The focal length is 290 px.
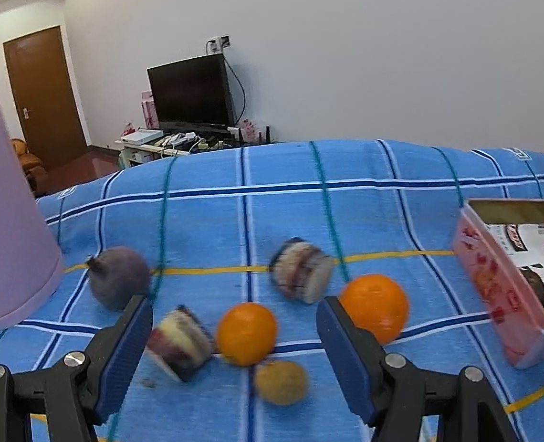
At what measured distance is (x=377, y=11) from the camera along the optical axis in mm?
975

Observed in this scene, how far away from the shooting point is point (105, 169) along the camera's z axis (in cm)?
300.3

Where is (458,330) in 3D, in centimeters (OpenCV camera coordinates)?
(13.4, 7.4, 16.5)

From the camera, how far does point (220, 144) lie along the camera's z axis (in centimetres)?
156.5

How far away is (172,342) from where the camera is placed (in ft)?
0.47

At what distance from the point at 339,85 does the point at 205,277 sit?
4.300 ft

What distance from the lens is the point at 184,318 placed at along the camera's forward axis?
156 mm

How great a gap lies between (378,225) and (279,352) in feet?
0.50

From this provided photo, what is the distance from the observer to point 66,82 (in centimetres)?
308.5

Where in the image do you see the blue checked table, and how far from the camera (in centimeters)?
(373, 201), 27.4 centimeters

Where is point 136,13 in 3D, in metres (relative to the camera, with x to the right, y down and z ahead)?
(-1.067, -1.771, 1.823)

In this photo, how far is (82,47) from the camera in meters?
2.63

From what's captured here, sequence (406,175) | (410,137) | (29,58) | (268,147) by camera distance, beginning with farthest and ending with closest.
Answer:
(29,58) → (410,137) → (268,147) → (406,175)

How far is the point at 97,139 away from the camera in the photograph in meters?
3.42

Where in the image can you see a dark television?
(192, 91)

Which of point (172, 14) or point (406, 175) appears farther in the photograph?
point (172, 14)

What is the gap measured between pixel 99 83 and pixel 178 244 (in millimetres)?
3521

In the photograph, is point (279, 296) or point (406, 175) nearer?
point (279, 296)

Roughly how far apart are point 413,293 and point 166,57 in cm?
229.5

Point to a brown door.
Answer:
[44, 96]
